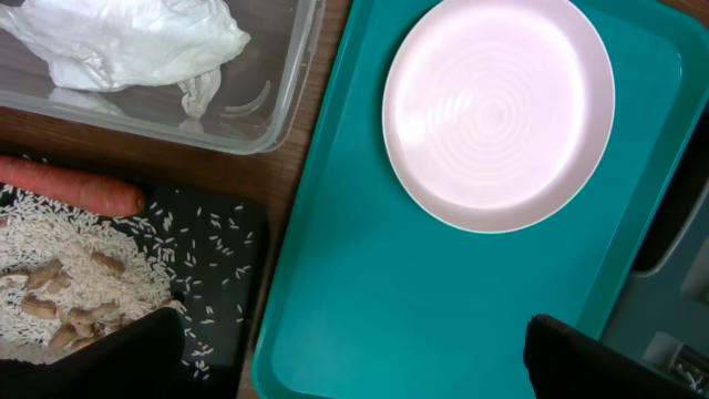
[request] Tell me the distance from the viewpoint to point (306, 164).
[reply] 27.3 cm
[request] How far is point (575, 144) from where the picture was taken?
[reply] 30.2 cm
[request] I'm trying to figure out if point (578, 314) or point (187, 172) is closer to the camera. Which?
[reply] point (187, 172)
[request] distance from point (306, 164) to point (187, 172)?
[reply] 9.2 cm
